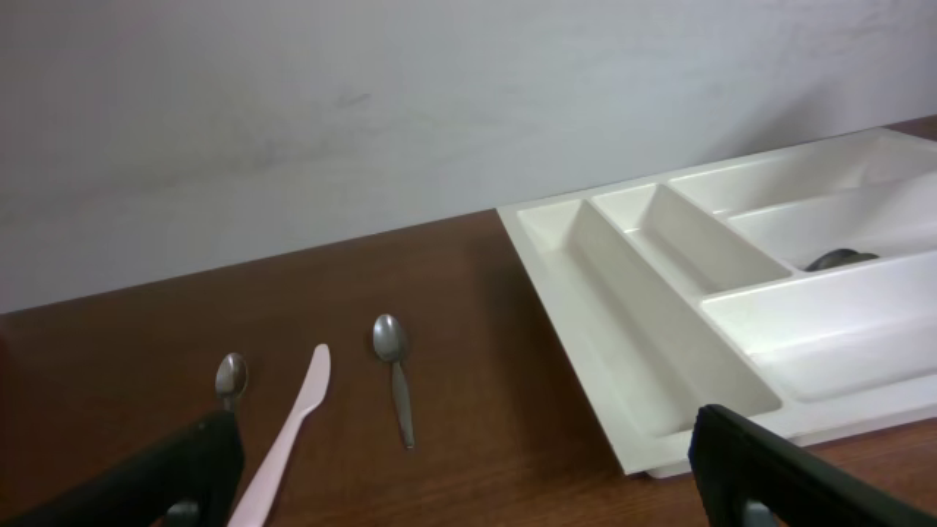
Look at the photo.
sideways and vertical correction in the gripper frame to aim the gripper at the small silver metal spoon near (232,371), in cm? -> 20.1 to the left; 18.5 down
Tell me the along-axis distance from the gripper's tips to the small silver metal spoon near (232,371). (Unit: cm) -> 24.8
